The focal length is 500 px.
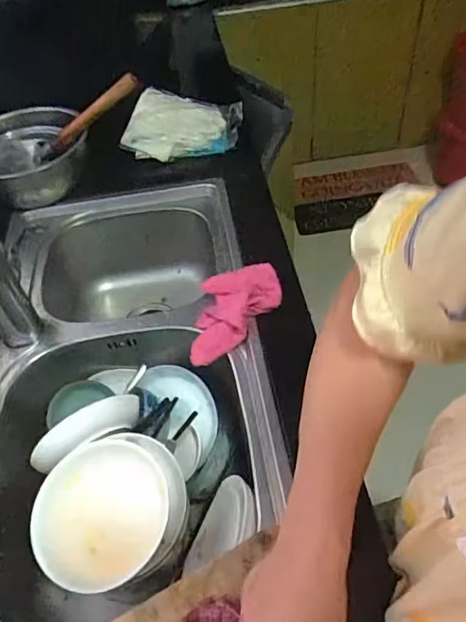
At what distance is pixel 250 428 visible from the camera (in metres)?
0.659

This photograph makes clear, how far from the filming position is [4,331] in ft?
2.510

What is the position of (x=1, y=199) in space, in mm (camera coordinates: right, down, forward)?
(-439, -212, 949)

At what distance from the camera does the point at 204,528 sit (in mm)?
701

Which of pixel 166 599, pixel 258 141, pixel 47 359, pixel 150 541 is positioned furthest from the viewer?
pixel 258 141

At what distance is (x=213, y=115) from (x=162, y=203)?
0.227 metres

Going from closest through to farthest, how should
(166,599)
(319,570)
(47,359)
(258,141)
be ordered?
(319,570)
(166,599)
(47,359)
(258,141)

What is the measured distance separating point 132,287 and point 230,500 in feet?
1.705

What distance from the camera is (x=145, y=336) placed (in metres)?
0.777

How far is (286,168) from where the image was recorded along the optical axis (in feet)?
6.795

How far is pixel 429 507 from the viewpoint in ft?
0.982

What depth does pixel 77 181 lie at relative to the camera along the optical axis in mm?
999

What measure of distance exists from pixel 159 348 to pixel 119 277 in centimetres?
30.3

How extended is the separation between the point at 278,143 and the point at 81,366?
62.6 centimetres

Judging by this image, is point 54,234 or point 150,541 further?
point 54,234

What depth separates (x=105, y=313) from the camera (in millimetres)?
1064

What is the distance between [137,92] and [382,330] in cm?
72.5

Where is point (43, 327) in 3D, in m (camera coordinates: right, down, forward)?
(-0.293, 0.026, 0.777)

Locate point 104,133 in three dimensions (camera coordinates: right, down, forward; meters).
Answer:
(-0.247, -0.341, 0.962)

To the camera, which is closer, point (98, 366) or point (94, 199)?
point (98, 366)

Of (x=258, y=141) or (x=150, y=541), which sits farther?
(x=258, y=141)

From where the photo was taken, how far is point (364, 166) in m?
2.014

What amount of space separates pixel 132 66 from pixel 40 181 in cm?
140.0
